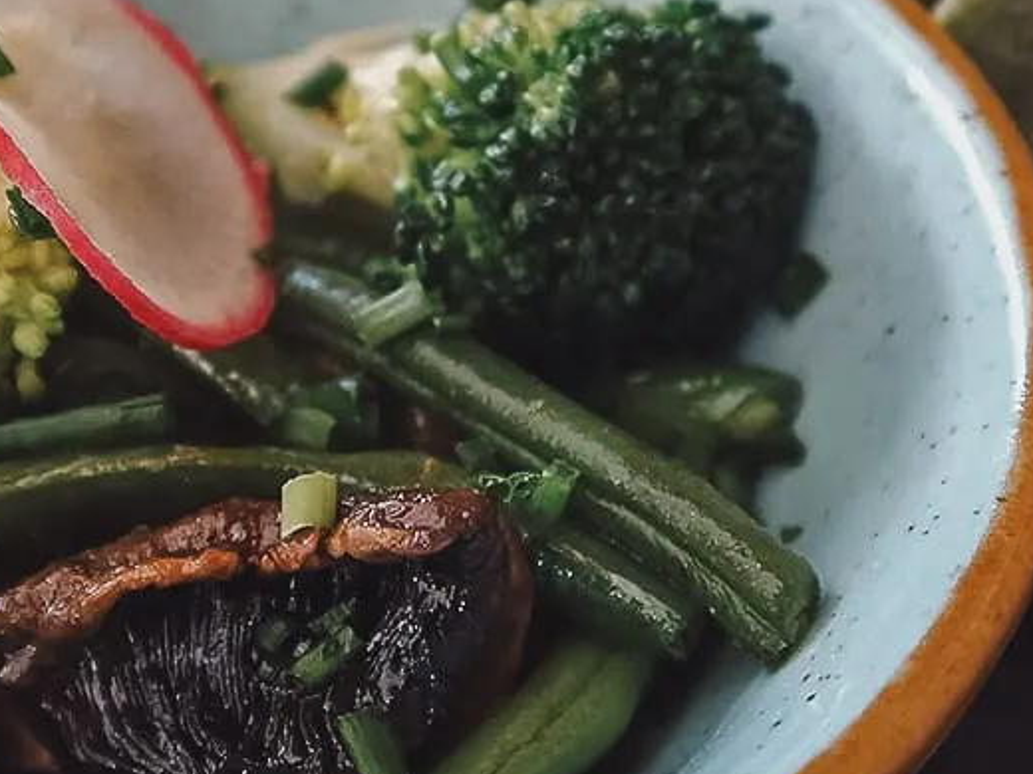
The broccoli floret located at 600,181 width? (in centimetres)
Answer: 3.7 cm
